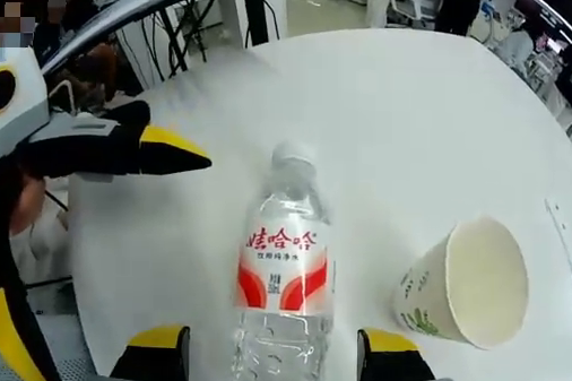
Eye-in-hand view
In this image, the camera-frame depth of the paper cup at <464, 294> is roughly 8cm.
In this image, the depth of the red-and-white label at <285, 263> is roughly 11cm.
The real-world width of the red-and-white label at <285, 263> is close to 5cm.
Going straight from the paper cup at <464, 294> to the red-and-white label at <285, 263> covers 9cm.
